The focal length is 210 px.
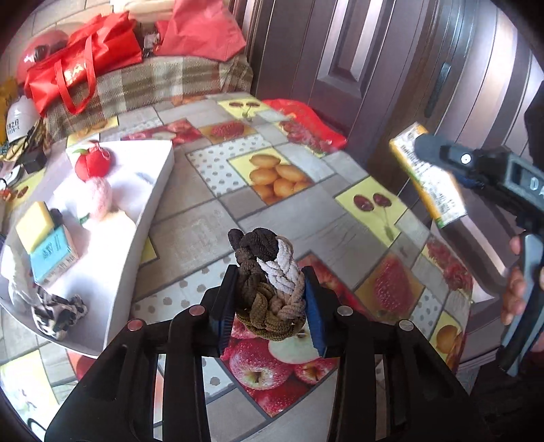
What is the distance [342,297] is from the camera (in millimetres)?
217

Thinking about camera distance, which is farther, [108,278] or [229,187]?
[229,187]

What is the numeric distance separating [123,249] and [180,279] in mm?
69

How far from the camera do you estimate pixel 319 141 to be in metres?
0.426

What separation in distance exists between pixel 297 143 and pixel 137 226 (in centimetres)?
33.9

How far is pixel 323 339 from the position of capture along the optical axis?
0.210ft

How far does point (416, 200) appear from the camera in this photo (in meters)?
0.450

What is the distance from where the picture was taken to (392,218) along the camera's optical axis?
31.3 cm

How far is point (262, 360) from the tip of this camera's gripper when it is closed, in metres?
0.099

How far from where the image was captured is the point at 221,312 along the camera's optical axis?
75mm

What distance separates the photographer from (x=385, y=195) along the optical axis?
1.144 ft

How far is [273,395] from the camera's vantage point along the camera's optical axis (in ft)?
0.466

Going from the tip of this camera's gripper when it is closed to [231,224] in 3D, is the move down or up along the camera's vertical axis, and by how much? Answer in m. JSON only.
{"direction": "up", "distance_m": 0.033}

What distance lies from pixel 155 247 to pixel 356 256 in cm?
25.0

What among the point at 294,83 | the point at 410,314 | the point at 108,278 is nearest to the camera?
the point at 108,278

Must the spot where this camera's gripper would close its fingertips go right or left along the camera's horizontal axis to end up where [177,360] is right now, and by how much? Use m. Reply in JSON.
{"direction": "left", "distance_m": 0.028}

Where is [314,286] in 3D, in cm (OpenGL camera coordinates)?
(2.1, -3.0, -9.3)

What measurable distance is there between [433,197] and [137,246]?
10.27 inches

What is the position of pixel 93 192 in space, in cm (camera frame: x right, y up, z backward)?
(-18.9, 3.2, -16.5)

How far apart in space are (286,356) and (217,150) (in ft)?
1.083

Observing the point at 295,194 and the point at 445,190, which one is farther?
the point at 295,194

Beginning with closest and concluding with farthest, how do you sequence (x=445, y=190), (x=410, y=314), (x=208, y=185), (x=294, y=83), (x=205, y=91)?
(x=445, y=190), (x=410, y=314), (x=208, y=185), (x=205, y=91), (x=294, y=83)

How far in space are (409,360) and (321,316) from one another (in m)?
0.039

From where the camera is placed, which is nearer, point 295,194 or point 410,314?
point 410,314

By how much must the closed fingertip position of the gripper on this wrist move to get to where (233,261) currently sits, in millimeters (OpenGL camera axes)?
(-38, -8, -95)

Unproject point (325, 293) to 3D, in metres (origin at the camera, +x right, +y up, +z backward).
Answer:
(0.025, -0.032, -0.087)

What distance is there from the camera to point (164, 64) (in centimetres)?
43.8
